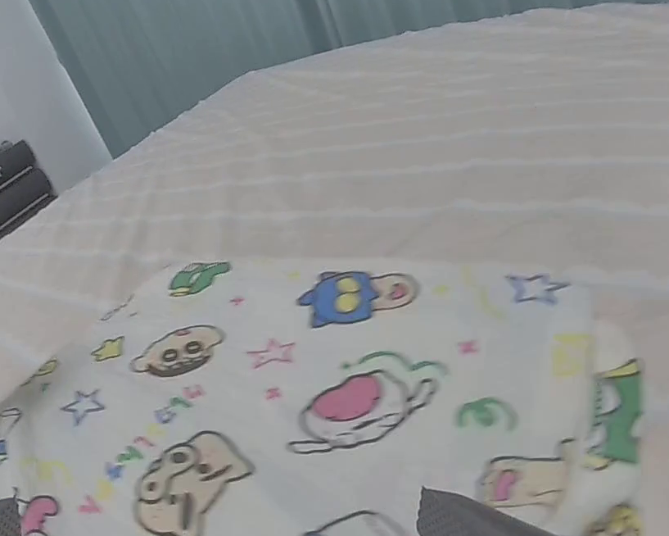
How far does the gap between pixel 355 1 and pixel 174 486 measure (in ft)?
5.368

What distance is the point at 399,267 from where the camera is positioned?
22.9 cm

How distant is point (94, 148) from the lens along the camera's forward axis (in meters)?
2.231

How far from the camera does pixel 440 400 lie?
0.166 metres

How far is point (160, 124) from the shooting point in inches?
81.27

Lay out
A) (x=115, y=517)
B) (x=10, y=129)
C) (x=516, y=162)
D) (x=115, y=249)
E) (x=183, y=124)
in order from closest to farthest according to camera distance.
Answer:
(x=115, y=517) → (x=516, y=162) → (x=115, y=249) → (x=183, y=124) → (x=10, y=129)

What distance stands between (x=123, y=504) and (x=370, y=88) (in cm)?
71.2

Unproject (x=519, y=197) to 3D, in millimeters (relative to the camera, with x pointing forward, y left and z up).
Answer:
(319, -139, 51)

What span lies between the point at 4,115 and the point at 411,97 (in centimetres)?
222.7

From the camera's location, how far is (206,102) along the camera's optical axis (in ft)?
3.912

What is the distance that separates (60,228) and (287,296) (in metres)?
0.548

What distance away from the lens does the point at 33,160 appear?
189.3 cm

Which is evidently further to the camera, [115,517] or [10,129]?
[10,129]

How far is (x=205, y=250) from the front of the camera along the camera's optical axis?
380 mm

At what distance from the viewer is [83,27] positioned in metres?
1.796

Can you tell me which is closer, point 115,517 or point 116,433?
point 115,517

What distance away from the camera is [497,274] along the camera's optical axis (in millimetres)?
209

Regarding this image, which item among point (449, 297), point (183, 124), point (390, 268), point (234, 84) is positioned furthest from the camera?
point (234, 84)

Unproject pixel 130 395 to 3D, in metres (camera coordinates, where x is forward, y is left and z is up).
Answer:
(0.188, 0.099, -0.064)

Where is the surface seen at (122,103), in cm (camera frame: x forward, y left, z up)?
(205.6, 111.3, 92.9)

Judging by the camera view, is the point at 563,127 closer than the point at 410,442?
No

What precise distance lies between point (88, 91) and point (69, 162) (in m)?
0.435

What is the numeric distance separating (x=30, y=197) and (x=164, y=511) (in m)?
2.388
